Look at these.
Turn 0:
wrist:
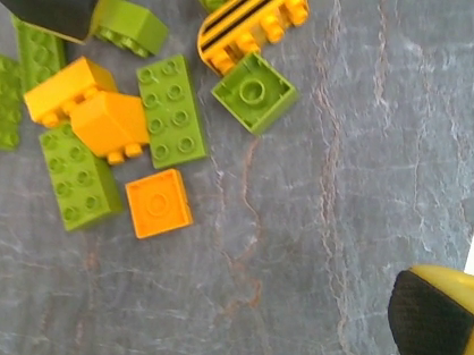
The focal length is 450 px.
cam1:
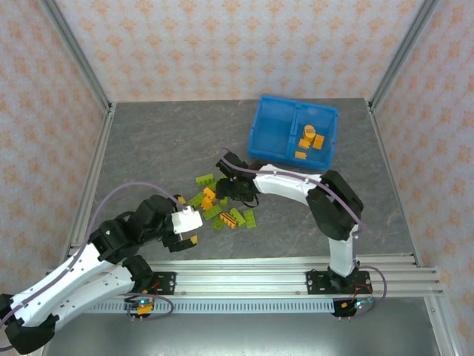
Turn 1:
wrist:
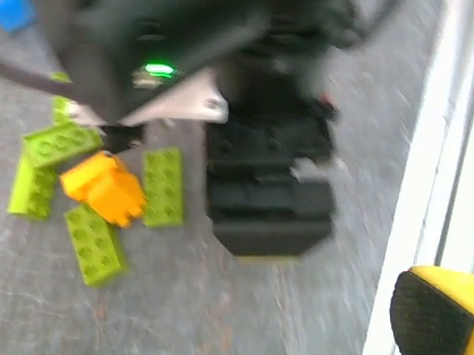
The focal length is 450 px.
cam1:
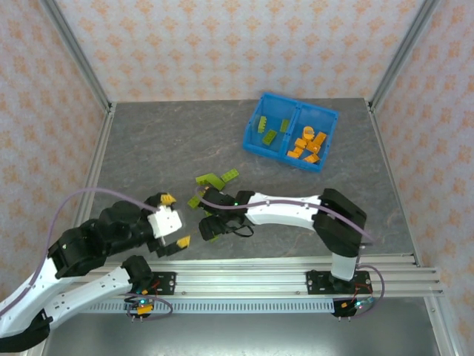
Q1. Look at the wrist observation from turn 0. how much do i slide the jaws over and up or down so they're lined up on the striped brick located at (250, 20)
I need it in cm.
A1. Move the gripper 3.8 centimetres right and 1.7 centimetres up.

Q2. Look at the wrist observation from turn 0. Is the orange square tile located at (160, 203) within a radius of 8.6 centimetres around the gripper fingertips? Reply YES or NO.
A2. NO

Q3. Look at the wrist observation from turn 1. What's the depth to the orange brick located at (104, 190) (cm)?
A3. Estimated at 35.3 centimetres.

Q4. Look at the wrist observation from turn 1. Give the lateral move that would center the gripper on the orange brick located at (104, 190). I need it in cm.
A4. Roughly 5.8 centimetres left for the orange brick located at (104, 190).

